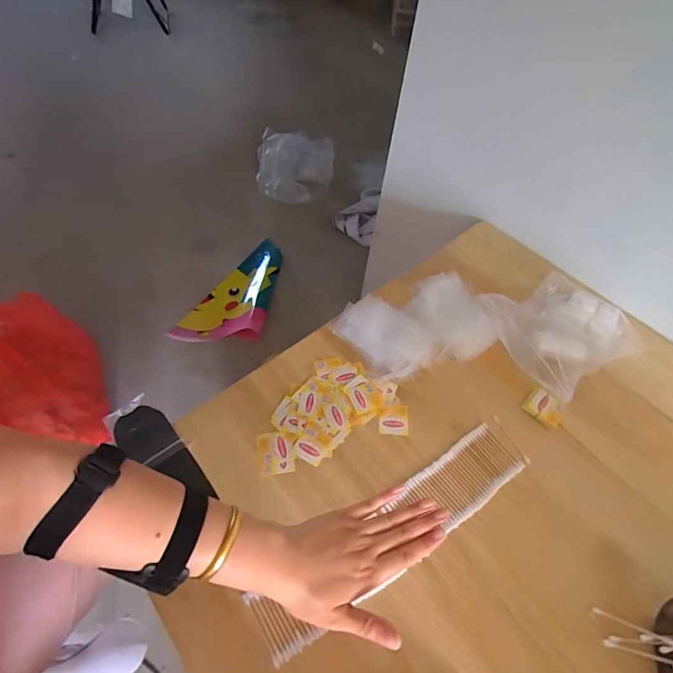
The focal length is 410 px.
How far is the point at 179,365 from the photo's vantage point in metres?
1.18

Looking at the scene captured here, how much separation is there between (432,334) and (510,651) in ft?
1.25

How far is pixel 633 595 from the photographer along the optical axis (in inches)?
17.34

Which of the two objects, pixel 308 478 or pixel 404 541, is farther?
pixel 308 478

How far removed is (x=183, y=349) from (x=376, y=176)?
0.99m

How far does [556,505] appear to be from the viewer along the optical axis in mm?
497

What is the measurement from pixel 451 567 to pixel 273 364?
0.33 metres

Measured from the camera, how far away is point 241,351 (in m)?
1.22

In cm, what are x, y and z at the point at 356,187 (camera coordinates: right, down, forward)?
(8.2, -59.9, 165.0)

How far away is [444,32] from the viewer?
74.3 centimetres

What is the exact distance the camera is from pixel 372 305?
0.64 metres

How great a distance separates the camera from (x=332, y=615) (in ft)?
1.17

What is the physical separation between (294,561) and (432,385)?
0.30 m

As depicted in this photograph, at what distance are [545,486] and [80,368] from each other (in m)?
0.95

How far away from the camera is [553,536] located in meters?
0.48

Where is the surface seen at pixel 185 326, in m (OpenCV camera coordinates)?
(-0.454, -0.031, 1.249)

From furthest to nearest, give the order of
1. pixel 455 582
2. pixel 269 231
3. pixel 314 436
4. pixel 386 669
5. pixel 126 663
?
pixel 269 231 → pixel 126 663 → pixel 314 436 → pixel 455 582 → pixel 386 669

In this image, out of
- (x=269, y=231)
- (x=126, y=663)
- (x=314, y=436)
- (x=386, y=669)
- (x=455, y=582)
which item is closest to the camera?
(x=386, y=669)

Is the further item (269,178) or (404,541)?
(269,178)

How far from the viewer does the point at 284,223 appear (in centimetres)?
148.9

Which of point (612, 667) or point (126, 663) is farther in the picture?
point (126, 663)

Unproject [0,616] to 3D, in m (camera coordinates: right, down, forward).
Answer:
(-0.288, 0.240, 0.358)

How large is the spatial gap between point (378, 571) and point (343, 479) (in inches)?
5.05
